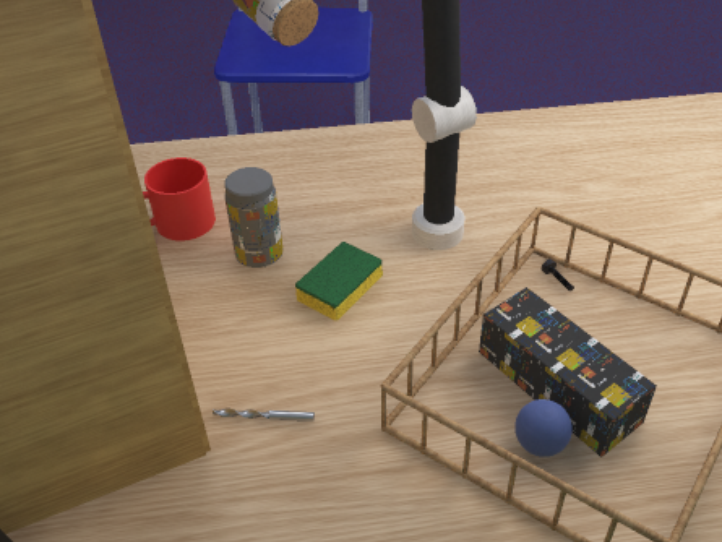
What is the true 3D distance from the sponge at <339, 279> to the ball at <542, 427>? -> 310 mm.
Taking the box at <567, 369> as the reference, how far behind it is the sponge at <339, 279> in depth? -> 153 mm.
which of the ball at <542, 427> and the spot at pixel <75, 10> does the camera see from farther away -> The ball at <542, 427>.
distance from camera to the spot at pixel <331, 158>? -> 1194 mm.
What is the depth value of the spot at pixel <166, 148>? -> 1221 mm.
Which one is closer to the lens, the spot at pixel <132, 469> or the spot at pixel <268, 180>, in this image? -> The spot at pixel <132, 469>.
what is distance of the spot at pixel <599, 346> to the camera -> 832 mm.
